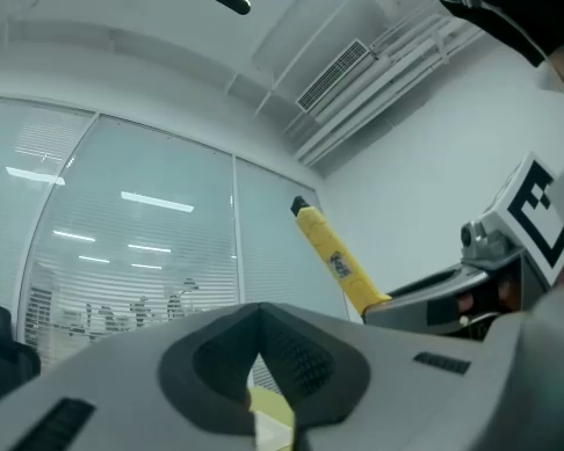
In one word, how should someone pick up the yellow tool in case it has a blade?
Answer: Carefully
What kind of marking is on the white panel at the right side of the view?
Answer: A black-and-white square fiducial marker
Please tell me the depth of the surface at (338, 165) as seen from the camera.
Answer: 214.8 cm
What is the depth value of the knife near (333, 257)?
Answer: 18.0 cm
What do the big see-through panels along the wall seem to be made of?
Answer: Glass
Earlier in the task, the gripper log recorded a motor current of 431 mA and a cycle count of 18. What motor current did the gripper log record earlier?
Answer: 431 mA
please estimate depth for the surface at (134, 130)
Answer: 81.9 cm
